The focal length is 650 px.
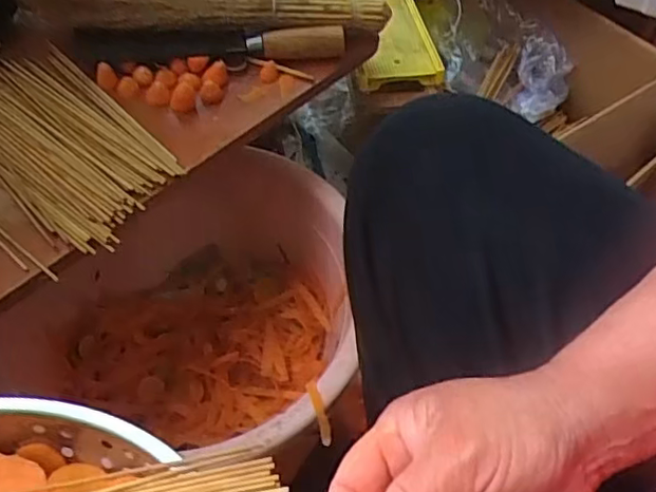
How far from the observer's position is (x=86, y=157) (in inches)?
22.77

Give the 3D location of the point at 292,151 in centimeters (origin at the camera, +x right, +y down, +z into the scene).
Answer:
(-5.4, -14.1, 96.5)

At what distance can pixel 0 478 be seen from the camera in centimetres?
39.7

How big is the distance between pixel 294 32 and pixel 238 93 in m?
0.09

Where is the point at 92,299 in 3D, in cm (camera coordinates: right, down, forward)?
(-27.9, 6.3, 76.6)

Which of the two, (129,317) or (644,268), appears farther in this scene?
(129,317)

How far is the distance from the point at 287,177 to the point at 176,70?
0.570 ft

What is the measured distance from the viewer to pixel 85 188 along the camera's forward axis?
558 millimetres

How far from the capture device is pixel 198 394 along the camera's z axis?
709mm

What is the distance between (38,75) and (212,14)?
18.1cm

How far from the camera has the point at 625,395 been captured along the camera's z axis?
0.27 meters

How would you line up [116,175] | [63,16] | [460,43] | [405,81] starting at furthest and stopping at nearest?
[460,43] > [405,81] > [63,16] > [116,175]

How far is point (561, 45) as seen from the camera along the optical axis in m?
0.94

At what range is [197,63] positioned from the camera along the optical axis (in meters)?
0.65

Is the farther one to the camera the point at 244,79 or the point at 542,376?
the point at 244,79

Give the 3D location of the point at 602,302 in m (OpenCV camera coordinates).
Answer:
(0.143, 0.029, 0.337)

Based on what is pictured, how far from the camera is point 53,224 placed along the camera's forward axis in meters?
0.54

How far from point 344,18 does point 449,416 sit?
49.7 cm

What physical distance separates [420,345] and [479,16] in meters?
0.73

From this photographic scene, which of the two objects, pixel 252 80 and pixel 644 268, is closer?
pixel 644 268

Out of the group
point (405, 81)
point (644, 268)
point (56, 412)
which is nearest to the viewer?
point (644, 268)

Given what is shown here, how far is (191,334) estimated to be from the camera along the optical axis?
77.0 centimetres

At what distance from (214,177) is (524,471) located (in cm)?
57.1
